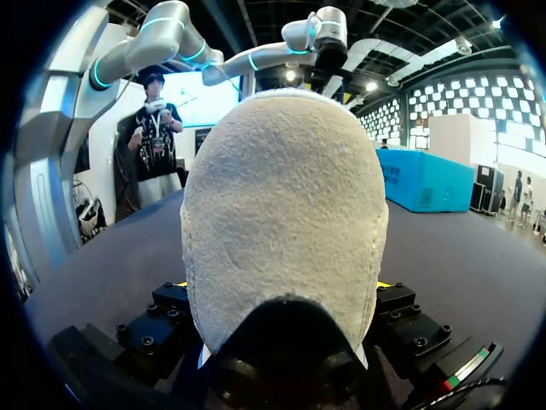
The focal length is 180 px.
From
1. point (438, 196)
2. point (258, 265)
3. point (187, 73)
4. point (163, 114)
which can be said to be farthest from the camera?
point (187, 73)

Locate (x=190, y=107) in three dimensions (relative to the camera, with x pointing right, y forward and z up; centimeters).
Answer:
(-98.0, 145.6, 106.8)

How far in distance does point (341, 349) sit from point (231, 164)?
0.07 meters

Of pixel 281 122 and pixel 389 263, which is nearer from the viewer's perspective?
pixel 281 122

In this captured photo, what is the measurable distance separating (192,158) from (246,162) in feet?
14.31

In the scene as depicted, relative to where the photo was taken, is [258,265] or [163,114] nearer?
[258,265]

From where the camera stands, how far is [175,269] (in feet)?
0.51

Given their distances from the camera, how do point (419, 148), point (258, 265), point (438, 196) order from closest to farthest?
point (258, 265) → point (438, 196) → point (419, 148)

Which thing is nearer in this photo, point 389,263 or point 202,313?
point 202,313

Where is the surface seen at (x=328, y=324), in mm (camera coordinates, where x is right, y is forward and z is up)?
(13, 43, -33)

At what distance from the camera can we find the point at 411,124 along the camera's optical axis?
13.839 feet

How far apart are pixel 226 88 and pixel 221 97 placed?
12.6 centimetres

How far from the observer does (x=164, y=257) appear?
6.69 inches

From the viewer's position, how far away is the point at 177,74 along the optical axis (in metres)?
1.25

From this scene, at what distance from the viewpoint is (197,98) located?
1.46 meters

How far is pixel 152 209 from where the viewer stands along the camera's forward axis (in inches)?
12.89

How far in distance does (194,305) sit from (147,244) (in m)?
0.21

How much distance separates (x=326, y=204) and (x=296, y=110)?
0.03 meters

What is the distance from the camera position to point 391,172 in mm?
425

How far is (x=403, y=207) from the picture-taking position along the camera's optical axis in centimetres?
37.5

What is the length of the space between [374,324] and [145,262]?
221 millimetres

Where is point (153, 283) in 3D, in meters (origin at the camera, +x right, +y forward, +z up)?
(-0.125, 0.127, -0.070)

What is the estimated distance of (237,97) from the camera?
1.63 metres
